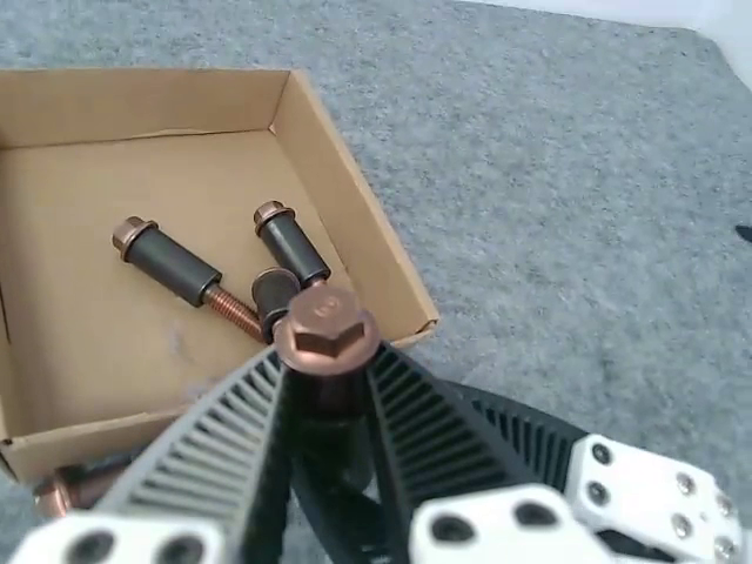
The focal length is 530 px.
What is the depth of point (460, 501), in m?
0.075
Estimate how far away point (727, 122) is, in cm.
48.0
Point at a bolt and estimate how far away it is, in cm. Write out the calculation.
Pixel: (330, 329)
Endpoints: (289, 365), (359, 303)
Apparent size = sqrt((359 - 289)^2 + (365 - 303)^2) = 94 px
True size: about 1.9 cm
Distance from the camera = focal length * true size / apparent size = 530 * 1.9 / 94 = 10.7 cm
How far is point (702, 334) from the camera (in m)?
0.311
